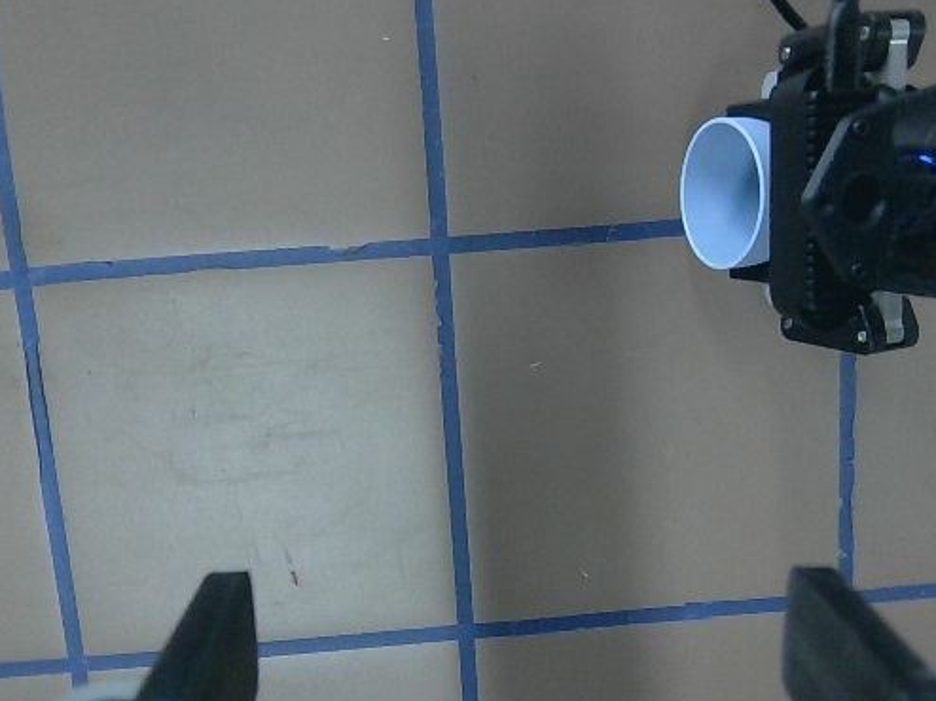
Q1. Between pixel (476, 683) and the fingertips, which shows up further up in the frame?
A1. the fingertips

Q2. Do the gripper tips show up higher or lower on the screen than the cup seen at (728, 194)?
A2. lower

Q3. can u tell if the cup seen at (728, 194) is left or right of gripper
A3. right

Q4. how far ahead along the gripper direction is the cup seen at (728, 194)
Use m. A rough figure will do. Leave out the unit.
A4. 0.30

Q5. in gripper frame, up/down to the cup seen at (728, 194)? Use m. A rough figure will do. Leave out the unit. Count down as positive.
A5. -0.07

